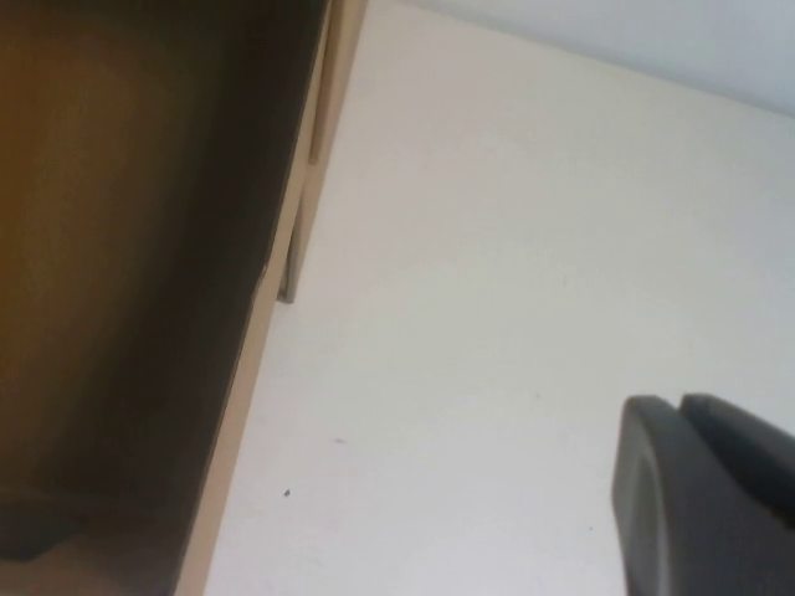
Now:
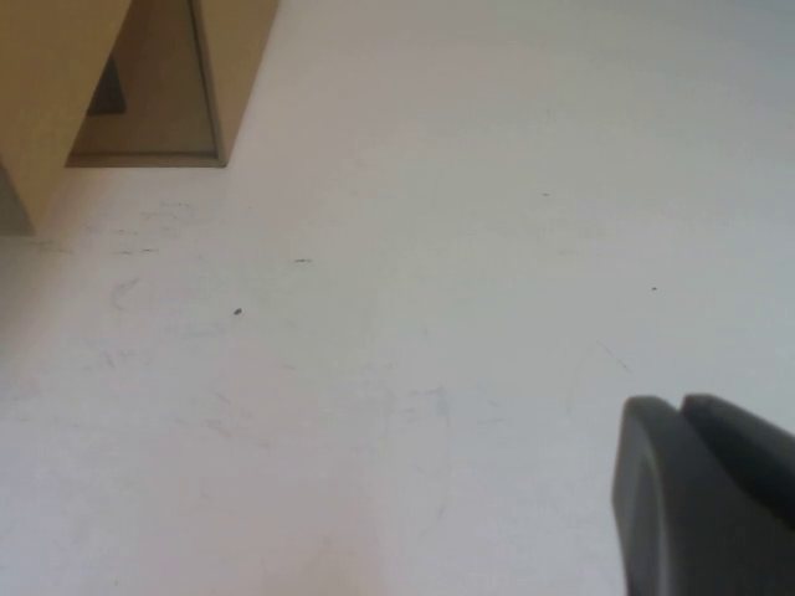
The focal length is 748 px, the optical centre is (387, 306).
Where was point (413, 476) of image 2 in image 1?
out of view
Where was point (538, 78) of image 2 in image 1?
[575, 236]
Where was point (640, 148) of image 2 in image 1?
[635, 357]
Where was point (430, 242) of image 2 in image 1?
[451, 444]
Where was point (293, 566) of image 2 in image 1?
out of view
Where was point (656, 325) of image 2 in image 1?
[595, 573]
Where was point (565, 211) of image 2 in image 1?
[560, 427]
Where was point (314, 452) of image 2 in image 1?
out of view
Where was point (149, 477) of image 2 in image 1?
out of view
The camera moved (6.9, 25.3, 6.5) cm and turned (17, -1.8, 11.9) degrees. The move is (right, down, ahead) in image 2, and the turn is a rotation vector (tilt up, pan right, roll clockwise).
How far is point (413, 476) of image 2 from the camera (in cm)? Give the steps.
Same point in image 1: out of view, so can't triangulate
Depth ≈ 27.2 cm
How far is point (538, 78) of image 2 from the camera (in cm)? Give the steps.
Same point in image 1: (575, 236)
Lens distortion: small
Corrected for the turn = (575, 236) rotated by (-17, 1.8, -11.9) degrees = (606, 418)
Shift in y = 418 - 78 = 340 px
Pixels from centre = 418 - 306 = 112 px
Depth = (focal length * move down - pixels from centre * move ahead) / shift = (748 * 25.3 - 112 * 6.5) / 340 = (18924.4 - 728) / 340 = 18196.4 / 340 = 53.5 cm
